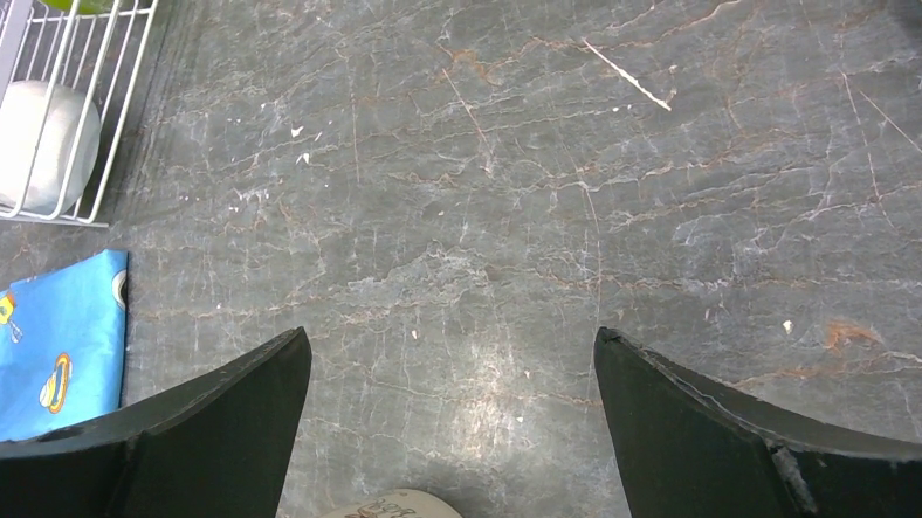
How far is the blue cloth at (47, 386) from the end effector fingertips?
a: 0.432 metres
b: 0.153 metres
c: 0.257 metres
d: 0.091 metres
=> a
